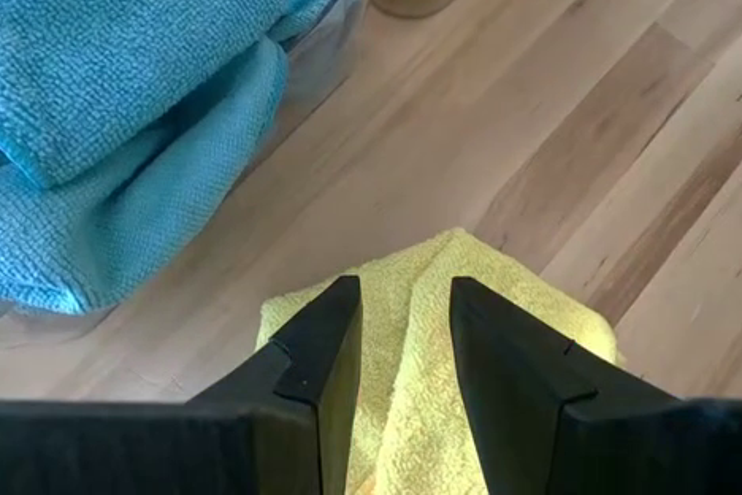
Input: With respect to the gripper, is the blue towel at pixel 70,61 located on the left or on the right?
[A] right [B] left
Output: B
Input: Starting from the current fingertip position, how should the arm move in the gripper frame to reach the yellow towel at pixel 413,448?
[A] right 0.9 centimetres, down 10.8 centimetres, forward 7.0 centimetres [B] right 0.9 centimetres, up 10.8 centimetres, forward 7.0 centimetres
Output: A
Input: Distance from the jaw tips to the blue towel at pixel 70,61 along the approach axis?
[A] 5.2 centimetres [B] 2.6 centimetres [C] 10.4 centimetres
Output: A
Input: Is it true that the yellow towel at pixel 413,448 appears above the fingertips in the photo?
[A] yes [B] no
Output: B
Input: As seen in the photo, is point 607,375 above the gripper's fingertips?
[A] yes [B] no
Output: B
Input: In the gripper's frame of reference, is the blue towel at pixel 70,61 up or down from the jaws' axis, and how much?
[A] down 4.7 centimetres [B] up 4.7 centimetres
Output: B
